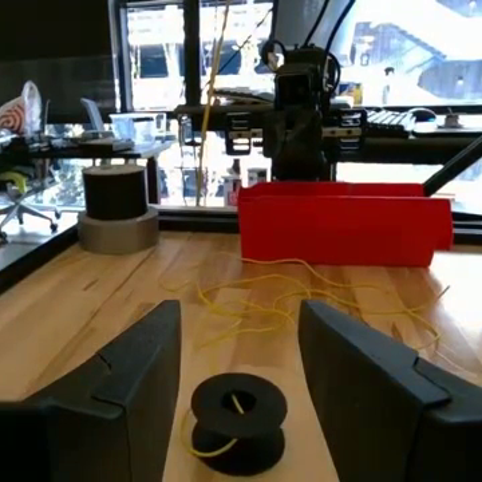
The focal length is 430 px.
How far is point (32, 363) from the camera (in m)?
0.408
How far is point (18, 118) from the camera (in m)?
2.779
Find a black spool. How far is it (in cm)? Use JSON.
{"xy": [255, 454], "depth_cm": 29.6}
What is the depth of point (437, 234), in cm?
62.1
